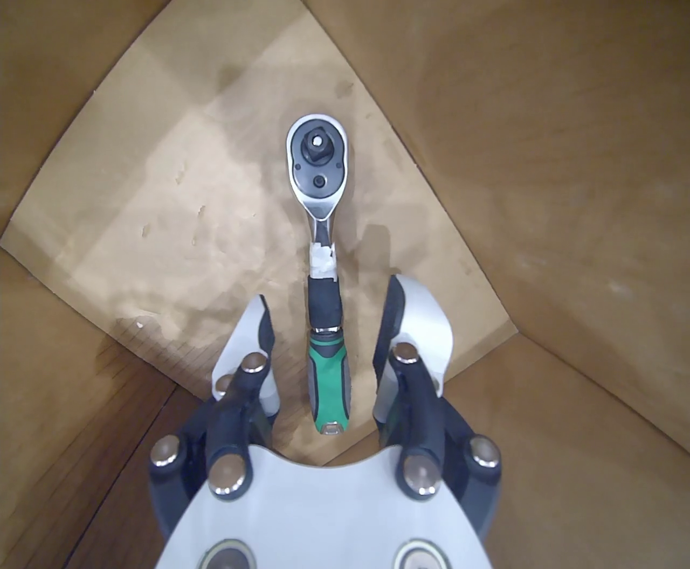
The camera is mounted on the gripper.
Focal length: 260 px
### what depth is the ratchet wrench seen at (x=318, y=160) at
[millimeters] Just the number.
126

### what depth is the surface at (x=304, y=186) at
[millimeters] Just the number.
130

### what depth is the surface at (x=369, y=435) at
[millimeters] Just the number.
228

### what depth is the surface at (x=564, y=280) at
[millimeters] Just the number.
106

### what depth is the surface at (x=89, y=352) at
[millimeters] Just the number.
153

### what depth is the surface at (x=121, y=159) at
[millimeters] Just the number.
133

